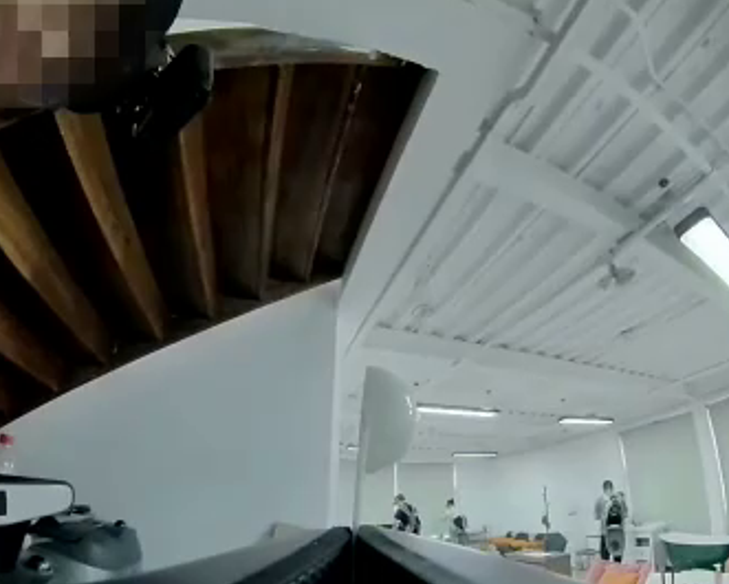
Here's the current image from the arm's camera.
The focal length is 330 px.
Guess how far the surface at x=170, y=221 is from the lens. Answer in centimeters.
around 105.7 centimeters
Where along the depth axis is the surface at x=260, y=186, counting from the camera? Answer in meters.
around 1.138 meters
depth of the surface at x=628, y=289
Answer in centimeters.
around 206.9 centimeters
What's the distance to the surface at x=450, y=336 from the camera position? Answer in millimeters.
around 2763 millimeters
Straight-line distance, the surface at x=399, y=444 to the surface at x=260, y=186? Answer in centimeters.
around 116.0 centimeters
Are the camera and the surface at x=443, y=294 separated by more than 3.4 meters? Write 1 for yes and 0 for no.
0
